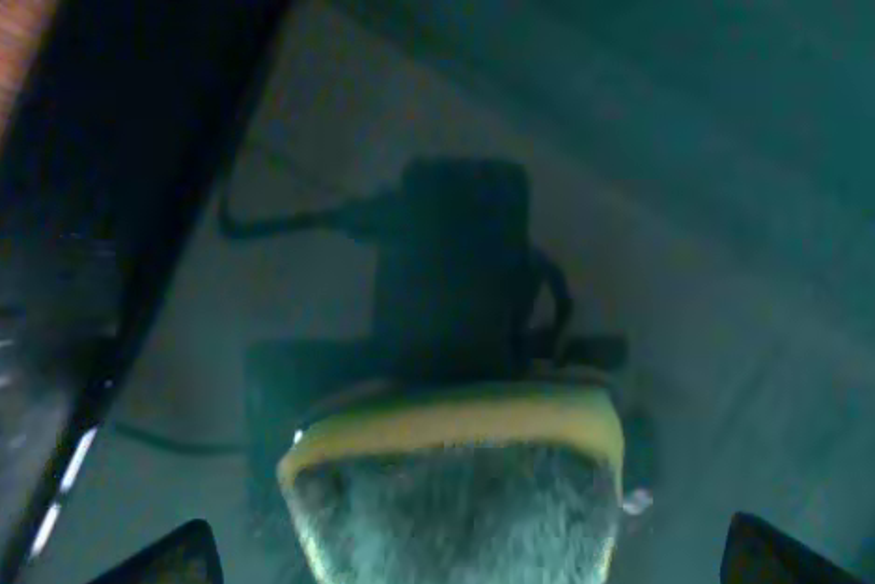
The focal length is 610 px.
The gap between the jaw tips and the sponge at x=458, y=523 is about 0.5 cm.
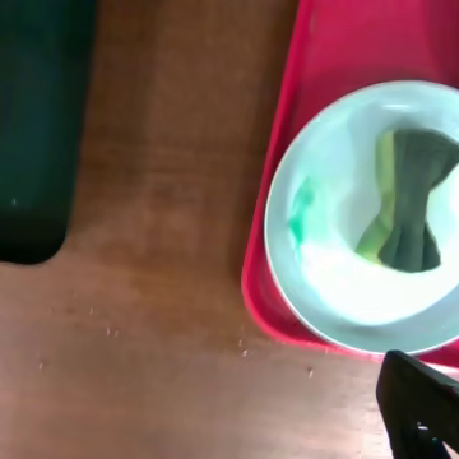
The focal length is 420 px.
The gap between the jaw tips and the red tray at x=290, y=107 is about 24.5 cm.
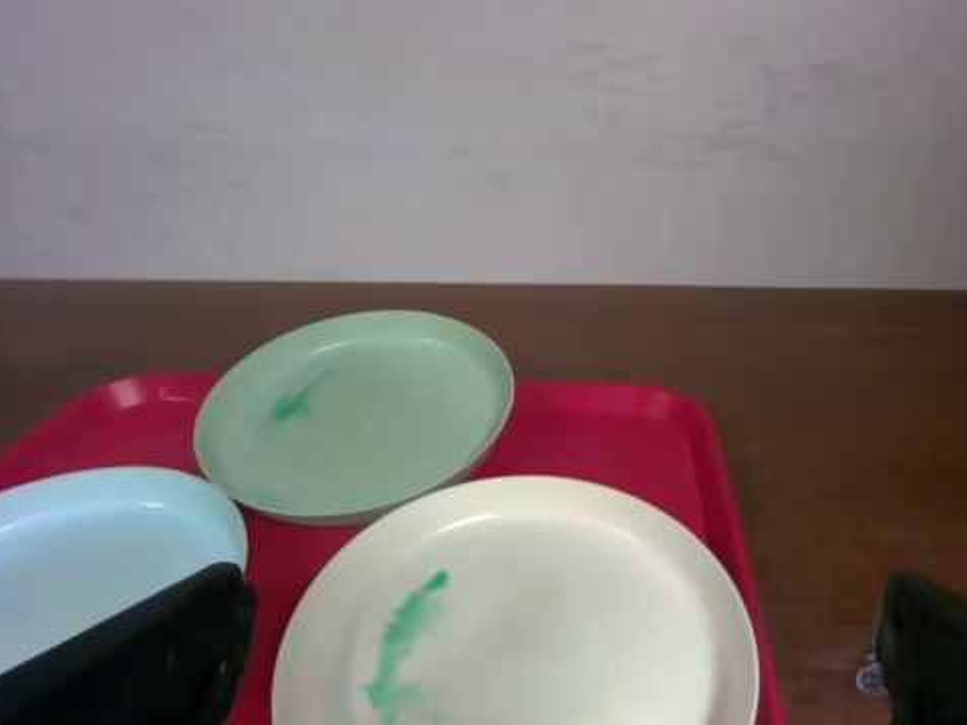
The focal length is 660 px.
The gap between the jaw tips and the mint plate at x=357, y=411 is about 36.0 cm.
